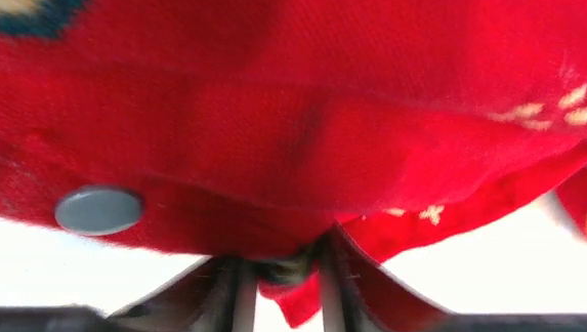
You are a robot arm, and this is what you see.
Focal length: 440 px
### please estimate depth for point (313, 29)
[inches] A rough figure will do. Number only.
3

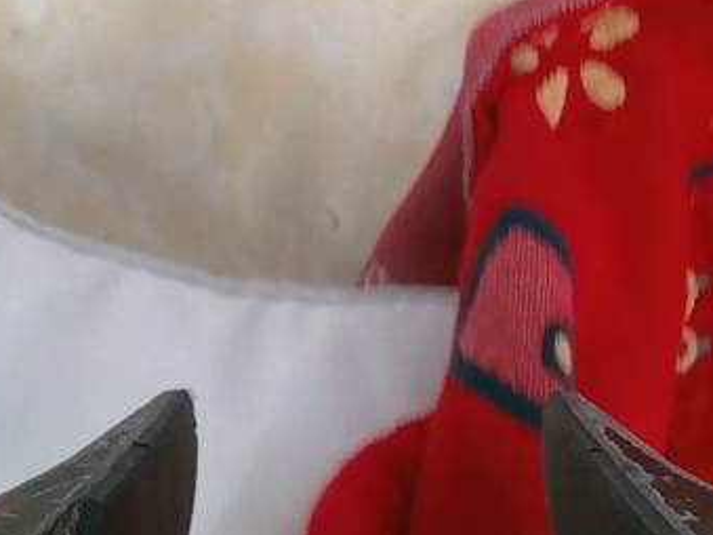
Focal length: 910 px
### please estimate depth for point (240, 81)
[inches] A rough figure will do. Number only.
12

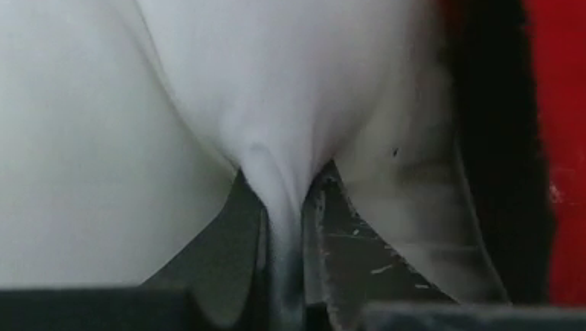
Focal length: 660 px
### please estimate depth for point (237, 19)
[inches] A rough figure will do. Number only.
6

